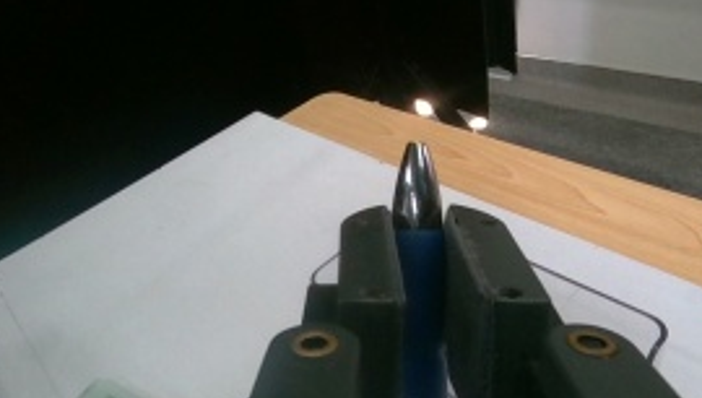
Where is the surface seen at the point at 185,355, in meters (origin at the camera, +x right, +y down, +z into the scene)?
(-0.106, 0.100, 0.362)

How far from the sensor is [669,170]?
137.4cm

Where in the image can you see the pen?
[417,303]

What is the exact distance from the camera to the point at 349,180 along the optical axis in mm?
483

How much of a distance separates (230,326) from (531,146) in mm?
1364

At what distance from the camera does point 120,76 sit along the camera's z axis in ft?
3.836

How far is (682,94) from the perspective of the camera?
1553 mm

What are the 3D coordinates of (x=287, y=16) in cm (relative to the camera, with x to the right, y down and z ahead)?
(-15.3, -43.9, 139.2)

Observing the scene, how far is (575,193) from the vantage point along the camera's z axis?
43.2 cm

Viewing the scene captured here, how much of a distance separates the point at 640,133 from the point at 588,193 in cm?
125.9

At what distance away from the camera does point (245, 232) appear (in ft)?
1.488

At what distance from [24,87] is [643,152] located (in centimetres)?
141.9

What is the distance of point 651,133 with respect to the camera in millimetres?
1509

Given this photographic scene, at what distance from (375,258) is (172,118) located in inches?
49.83

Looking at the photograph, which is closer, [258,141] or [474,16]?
[258,141]

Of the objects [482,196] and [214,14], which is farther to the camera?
[214,14]

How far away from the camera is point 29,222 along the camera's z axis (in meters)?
1.142

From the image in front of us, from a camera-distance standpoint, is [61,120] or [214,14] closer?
[61,120]
